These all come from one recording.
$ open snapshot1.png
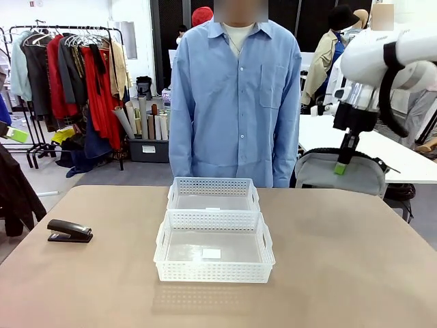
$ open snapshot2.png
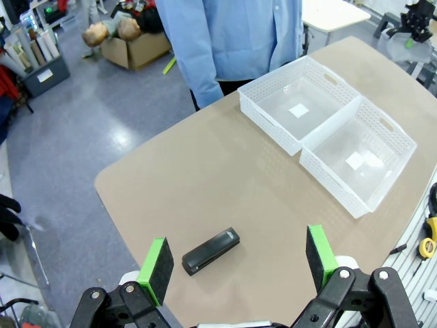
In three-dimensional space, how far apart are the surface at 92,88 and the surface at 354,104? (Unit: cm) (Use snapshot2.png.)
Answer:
230.0 cm.
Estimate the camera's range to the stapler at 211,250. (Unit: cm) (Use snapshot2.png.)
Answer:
43.3 cm.
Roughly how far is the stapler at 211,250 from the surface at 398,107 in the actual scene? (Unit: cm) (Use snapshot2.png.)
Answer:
77.8 cm.
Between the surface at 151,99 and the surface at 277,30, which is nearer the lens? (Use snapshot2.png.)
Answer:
The surface at 277,30.
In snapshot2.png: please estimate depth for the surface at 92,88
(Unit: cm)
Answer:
211.5 cm.
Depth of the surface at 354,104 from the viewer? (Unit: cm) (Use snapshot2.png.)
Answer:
59.7 cm.
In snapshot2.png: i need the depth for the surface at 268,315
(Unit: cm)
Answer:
40.7 cm.
